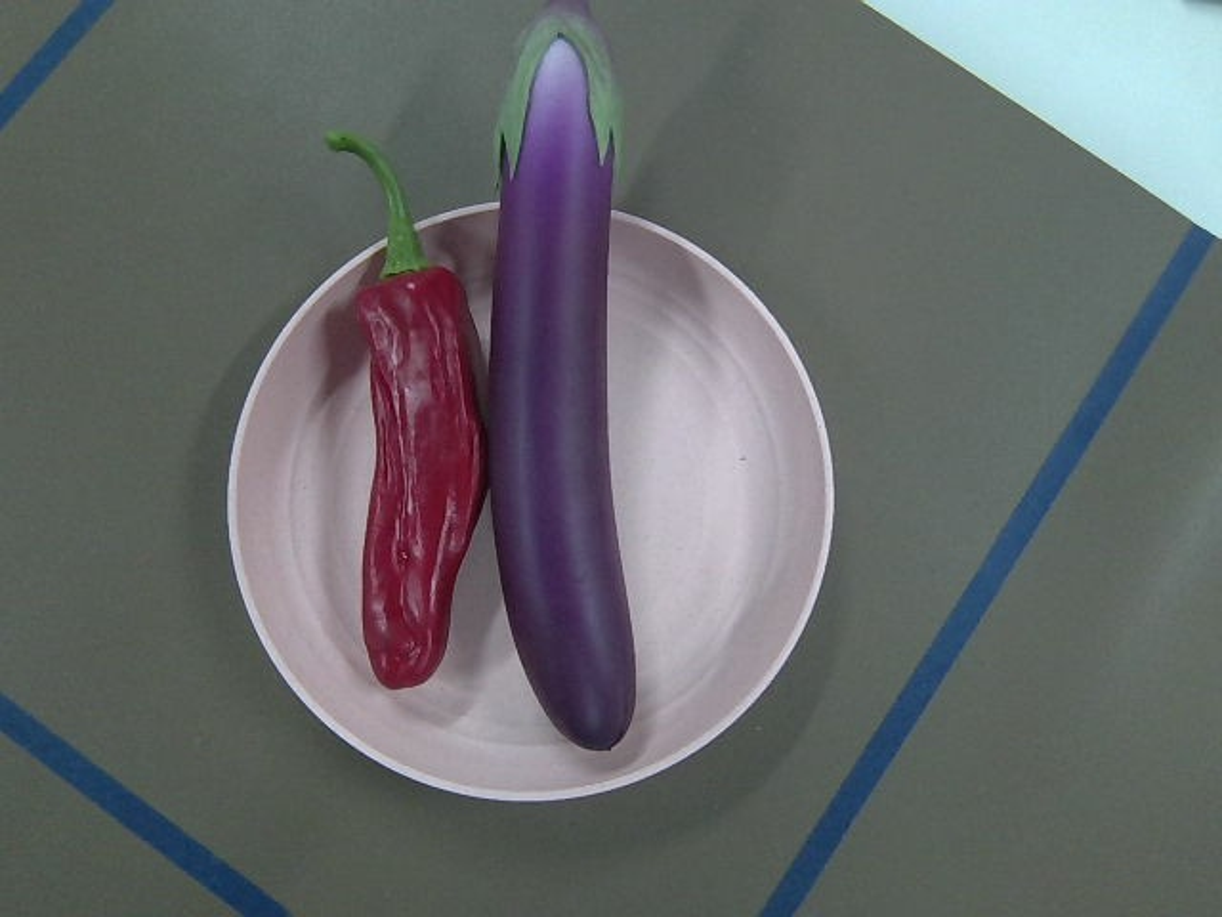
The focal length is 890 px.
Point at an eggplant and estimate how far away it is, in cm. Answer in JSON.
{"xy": [560, 438], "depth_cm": 27.1}
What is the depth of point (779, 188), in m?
0.334
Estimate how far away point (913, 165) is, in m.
0.337
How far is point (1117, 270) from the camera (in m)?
0.333
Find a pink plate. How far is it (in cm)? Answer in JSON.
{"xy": [762, 478], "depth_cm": 31.1}
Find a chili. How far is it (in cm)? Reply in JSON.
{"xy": [419, 497], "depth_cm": 28.1}
